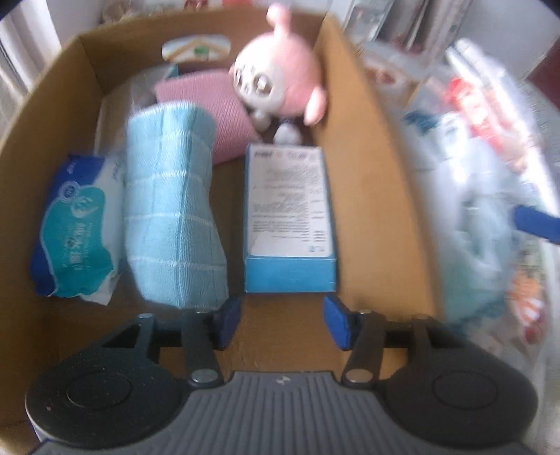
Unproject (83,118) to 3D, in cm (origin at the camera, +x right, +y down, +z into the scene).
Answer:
(-19.7, -11.9, 18.3)

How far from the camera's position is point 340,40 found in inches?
7.04

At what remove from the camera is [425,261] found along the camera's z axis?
0.397 feet

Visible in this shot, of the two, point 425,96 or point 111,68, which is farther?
point 425,96

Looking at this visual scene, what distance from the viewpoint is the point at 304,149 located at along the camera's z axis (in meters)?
0.231

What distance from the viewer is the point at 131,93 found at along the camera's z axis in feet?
0.655

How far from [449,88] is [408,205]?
460 millimetres

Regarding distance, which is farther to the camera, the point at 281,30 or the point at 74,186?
the point at 281,30

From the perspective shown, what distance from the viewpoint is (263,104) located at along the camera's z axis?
0.701 feet

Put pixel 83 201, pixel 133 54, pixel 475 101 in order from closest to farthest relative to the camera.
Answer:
pixel 83 201
pixel 133 54
pixel 475 101

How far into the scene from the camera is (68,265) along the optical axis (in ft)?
0.394

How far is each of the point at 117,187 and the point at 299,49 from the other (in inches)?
7.36

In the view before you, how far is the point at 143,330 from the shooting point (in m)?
0.079

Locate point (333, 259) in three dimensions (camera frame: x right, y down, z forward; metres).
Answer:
(0.039, 0.017, 0.202)

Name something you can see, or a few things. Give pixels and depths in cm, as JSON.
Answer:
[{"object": "cardboard box", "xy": [371, 182], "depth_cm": 16.3}]

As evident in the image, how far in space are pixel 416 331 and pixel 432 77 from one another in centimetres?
55.1

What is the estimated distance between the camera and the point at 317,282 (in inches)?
7.74

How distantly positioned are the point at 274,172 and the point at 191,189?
0.091 metres
